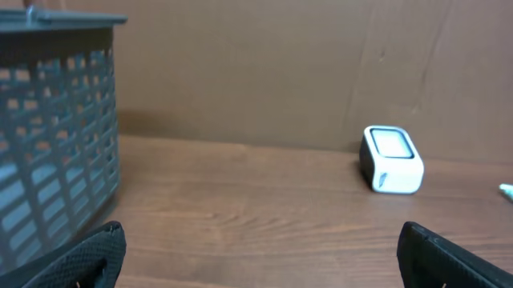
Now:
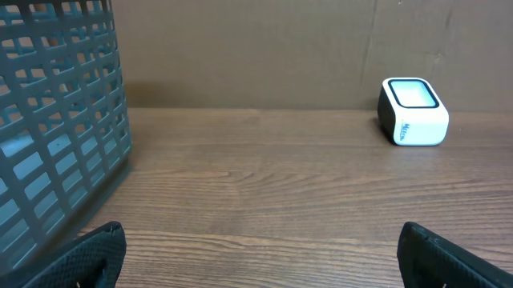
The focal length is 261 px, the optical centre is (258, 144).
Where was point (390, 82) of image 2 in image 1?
[371, 131]
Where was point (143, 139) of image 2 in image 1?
[129, 172]
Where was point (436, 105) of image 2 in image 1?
[412, 156]
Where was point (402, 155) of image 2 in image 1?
[380, 203]
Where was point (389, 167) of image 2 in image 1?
[367, 215]
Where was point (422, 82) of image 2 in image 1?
[400, 133]
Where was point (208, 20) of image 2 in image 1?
[202, 59]
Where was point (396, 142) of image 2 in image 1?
[375, 188]
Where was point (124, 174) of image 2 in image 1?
[108, 211]
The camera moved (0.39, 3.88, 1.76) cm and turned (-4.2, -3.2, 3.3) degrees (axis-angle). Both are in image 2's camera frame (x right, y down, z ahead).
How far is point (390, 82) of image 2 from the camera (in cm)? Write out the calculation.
In image 1: (371, 131)
Lens distortion: small
Corrected for the turn = (371, 131) rotated by (4.2, 3.2, -3.3) degrees = (388, 104)
Parallax in y = 104 - 82 = 22 px
Pixels from centre = 104 - 144 = -40 px
Depth = (focal length * move down - pixels from centre * move ahead) / parallax = (261 * 3.88 - (-40) * 1.76) / 22 = (1012.68 - (-70.4)) / 22 = 1083.08 / 22 = 49.2 cm
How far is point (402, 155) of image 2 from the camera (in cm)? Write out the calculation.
In image 1: (380, 203)
Lens distortion: small
Corrected for the turn = (380, 203) rotated by (4.2, 3.2, -3.3) degrees = (399, 177)
Parallax in y = 177 - 155 = 22 px
Pixels from centre = 177 - 144 = 33 px
Depth = (focal length * move down - pixels from centre * move ahead) / parallax = (261 * 3.88 - 33 * 1.76) / 22 = (1012.68 - 58.08) / 22 = 954.6 / 22 = 43.4 cm
